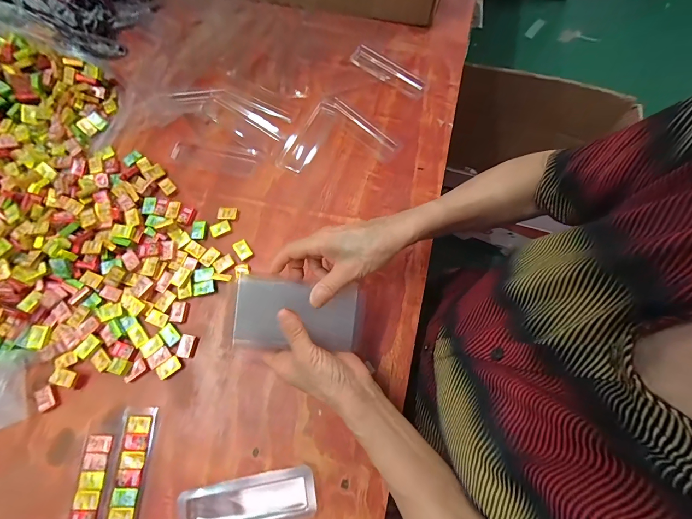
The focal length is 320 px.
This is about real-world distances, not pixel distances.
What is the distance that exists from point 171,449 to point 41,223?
0.322 m

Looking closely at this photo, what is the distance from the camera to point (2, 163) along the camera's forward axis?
17.82 inches

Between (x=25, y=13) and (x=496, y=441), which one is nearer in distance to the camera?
(x=496, y=441)

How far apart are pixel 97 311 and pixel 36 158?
0.262m

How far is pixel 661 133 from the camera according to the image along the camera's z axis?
8.56 inches

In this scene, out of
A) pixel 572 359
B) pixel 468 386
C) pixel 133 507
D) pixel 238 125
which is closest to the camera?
pixel 572 359

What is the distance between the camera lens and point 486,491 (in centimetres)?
25.2

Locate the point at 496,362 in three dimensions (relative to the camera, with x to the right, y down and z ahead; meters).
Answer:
(0.131, 0.090, 0.278)

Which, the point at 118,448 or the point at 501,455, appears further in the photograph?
the point at 118,448

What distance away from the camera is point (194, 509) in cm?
32.3

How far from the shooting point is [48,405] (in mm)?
362

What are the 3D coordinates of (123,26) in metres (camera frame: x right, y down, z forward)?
(-0.371, -0.389, 0.532)

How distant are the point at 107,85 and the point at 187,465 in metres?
0.552

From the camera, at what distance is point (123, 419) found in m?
0.355

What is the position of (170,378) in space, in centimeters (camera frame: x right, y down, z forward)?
(-20.4, 13.8, 36.9)

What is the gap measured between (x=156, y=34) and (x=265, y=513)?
688mm

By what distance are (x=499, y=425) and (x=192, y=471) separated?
1.036 ft

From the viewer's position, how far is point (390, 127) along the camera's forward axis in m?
0.487

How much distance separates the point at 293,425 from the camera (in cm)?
35.7

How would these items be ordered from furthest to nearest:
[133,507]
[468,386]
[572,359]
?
[133,507], [468,386], [572,359]

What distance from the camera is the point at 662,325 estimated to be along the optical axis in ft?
0.580

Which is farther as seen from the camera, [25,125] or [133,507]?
[25,125]

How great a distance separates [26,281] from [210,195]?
0.242 m
